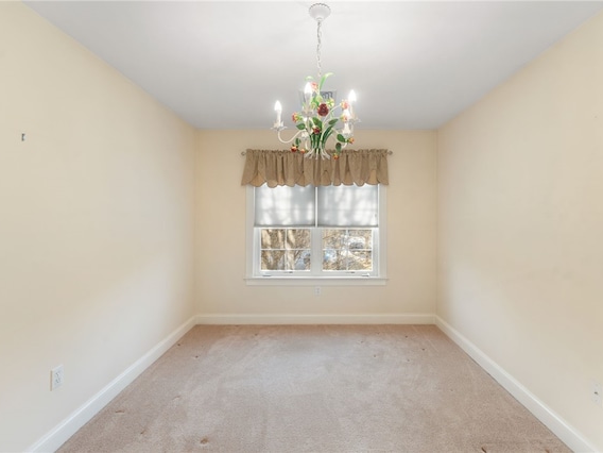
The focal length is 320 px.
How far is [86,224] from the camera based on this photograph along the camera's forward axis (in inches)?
89.2

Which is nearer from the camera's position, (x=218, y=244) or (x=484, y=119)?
(x=484, y=119)

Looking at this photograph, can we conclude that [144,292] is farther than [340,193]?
No

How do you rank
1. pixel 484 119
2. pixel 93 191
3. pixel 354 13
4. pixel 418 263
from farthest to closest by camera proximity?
1. pixel 418 263
2. pixel 484 119
3. pixel 93 191
4. pixel 354 13

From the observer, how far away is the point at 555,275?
2076 millimetres

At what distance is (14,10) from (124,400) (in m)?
2.61

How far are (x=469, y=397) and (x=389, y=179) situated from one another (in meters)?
2.59

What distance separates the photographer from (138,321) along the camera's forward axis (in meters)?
2.91

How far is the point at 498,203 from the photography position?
2.74m

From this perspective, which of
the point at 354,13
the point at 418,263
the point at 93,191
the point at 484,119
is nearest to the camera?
the point at 354,13

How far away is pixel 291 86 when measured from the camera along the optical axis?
2.80 metres

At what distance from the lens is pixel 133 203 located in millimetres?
2817

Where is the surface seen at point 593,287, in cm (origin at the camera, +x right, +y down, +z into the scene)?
(170, 35, 178)

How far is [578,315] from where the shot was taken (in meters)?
1.90

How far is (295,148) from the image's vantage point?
5.99 ft

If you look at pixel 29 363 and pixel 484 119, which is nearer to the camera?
pixel 29 363

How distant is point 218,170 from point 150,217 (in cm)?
133

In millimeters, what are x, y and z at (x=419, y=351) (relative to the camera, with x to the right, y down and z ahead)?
(1250, 1313, 3298)

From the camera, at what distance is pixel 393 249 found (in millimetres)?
4174

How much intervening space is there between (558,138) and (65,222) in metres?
3.27

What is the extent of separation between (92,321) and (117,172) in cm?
115

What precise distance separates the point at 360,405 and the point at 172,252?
8.13 ft

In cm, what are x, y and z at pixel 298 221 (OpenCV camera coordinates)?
(-3, -6, 420)
